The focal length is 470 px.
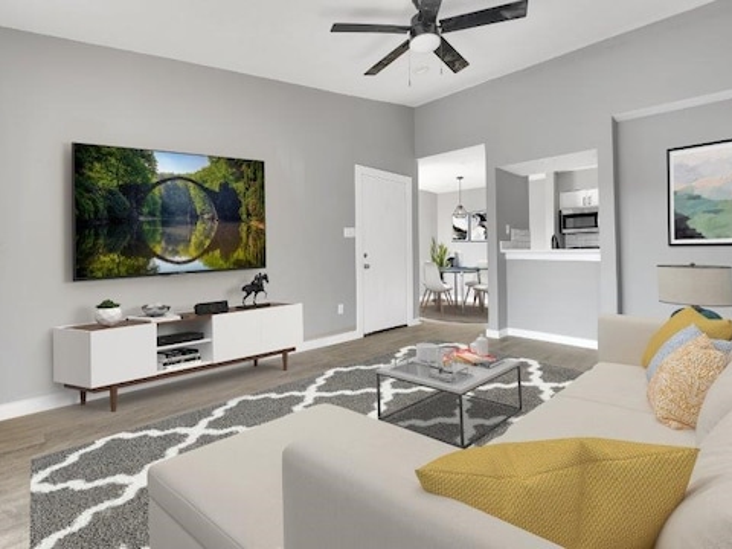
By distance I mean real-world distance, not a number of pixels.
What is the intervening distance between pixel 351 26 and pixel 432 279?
4.97 meters

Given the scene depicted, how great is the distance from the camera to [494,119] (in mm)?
5365

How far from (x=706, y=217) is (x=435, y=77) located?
290 cm

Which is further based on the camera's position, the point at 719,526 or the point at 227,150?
the point at 227,150

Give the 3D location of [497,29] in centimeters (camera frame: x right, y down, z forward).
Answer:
(112, -209, 404)

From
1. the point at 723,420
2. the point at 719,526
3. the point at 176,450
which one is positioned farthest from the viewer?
the point at 176,450

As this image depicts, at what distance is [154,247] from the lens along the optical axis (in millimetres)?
3805

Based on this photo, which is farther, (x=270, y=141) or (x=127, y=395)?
(x=270, y=141)

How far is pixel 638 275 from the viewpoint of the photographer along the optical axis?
4.55 metres

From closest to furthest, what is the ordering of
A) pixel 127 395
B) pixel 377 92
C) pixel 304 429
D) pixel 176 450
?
pixel 304 429
pixel 176 450
pixel 127 395
pixel 377 92

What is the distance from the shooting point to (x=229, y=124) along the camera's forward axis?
4.43 m

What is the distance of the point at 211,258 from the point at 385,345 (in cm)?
210

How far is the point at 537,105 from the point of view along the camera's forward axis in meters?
4.98

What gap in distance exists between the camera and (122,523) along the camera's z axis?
1.87 m

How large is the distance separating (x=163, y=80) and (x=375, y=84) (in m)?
2.24

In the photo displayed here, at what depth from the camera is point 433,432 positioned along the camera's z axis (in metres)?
2.77

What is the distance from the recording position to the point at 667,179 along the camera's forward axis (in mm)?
4324

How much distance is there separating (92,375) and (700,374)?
11.1 ft

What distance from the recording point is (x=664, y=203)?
4.36 meters

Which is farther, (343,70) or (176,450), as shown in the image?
(343,70)

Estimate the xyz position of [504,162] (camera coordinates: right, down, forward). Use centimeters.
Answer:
(155, -126, 533)

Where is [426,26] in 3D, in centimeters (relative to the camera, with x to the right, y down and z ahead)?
(42, -174, 332)

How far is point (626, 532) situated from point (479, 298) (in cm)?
763
